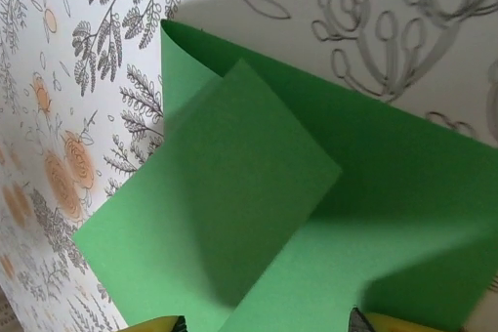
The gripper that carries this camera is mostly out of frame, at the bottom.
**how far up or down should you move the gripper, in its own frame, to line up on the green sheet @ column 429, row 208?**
The gripper's vertical error to the green sheet @ column 429, row 208, expressed in its own frame, is 3.7 cm up.

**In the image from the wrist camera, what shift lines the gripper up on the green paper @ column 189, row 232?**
For a straight-on approach to the green paper @ column 189, row 232, shift the end effector 2.1 cm to the left and 1.8 cm up.

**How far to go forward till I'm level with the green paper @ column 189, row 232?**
Along where the gripper points, the separation between its tips and the green paper @ column 189, row 232 is 1.7 cm.

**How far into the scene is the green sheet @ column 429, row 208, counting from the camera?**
From where the picture was taken, the green sheet @ column 429, row 208 is about 7.4 cm away.

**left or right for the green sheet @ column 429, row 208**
From the hand's current position, the green sheet @ column 429, row 208 is to the right.

